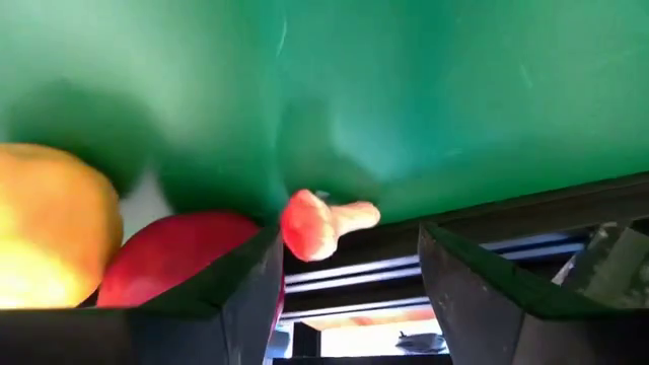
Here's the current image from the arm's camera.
Between the yellow fruit at (59, 208) and the image centre, which has the larger pixel x-coordinate, the object or the centre? -> the centre
If this photo were rotated 90 degrees clockwise, would the yellow fruit at (59, 208) be above or below the red fruit at (184, 241)? -> above
If arms enter from the left and right edges of the photo and the nearer arm always does the grasp, should the left arm take the red fruit at (184, 241)? -> yes
